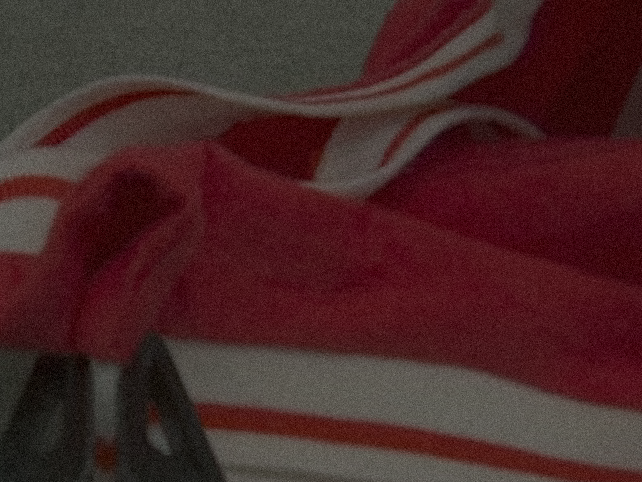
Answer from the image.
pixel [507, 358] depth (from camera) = 13.2 cm
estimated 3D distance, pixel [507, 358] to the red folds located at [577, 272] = 1.7 cm
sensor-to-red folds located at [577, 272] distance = 13.6 cm
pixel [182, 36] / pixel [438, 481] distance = 14.1 cm
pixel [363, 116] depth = 13.8 cm
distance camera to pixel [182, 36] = 21.6 cm
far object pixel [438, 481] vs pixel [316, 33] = pixel [316, 33]
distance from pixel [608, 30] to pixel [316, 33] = 10.1 cm
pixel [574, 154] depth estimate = 13.6 cm
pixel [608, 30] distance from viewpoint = 13.6 cm
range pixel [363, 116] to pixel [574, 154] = 3.1 cm
